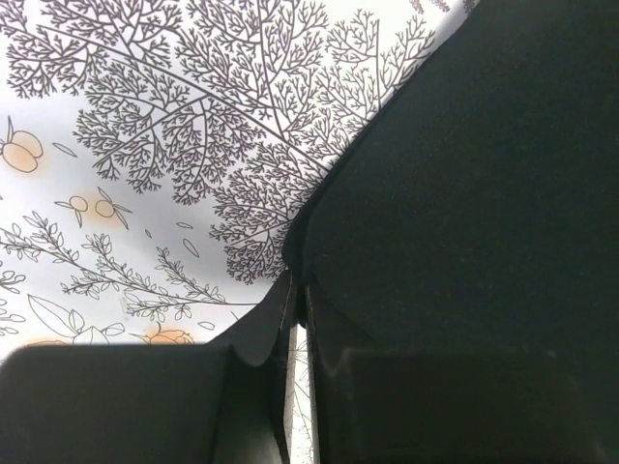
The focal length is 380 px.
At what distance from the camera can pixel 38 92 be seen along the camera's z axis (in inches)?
4.53

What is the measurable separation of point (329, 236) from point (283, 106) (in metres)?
0.05

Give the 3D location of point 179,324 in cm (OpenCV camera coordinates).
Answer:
(-5.2, 3.8, 16.2)

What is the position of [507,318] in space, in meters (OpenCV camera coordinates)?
(0.092, 0.037, 0.169)

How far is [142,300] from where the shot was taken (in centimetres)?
15.5

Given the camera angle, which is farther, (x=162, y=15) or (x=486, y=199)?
(x=486, y=199)

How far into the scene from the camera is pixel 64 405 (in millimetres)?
30

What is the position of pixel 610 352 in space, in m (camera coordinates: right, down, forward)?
(0.146, 0.055, 0.177)

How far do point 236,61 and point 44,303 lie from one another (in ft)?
0.41

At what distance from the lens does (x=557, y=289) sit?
0.529 feet

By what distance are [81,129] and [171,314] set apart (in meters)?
0.08

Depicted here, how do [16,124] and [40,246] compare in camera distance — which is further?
[40,246]

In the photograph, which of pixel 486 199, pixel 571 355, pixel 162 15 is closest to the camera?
pixel 162 15

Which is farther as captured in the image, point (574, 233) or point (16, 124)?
point (574, 233)

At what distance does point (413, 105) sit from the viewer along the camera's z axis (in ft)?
0.40

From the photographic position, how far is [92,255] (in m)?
0.14

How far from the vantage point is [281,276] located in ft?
0.46

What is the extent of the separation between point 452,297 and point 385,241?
0.04 meters

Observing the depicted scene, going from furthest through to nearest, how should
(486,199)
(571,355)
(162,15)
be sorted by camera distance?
(571,355) → (486,199) → (162,15)

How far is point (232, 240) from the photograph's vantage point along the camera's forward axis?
0.14 metres

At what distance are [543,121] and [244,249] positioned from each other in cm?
11.3

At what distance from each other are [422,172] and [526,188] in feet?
0.13

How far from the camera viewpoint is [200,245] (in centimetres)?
14.3
